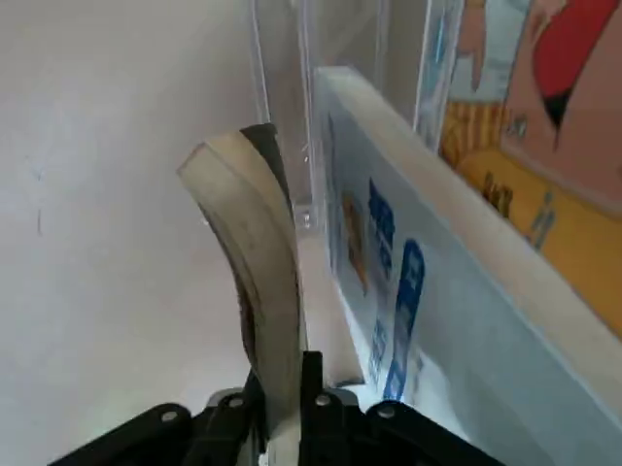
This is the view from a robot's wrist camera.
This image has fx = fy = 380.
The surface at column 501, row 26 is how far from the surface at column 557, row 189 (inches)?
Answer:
Somewhere around 2.1 inches.
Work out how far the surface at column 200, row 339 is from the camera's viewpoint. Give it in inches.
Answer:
Approximately 23.3 inches.
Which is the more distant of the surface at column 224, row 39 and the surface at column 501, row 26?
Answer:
That would be the surface at column 224, row 39.
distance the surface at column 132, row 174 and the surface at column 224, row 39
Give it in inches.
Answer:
My estimate is 6.9 inches.
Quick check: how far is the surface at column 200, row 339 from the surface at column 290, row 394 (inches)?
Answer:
Approximately 20.1 inches.
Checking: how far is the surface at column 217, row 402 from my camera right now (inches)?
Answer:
That's 4.3 inches.
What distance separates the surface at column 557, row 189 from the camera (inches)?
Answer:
About 3.7 inches.
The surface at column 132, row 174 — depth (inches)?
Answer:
It's 15.5 inches away.
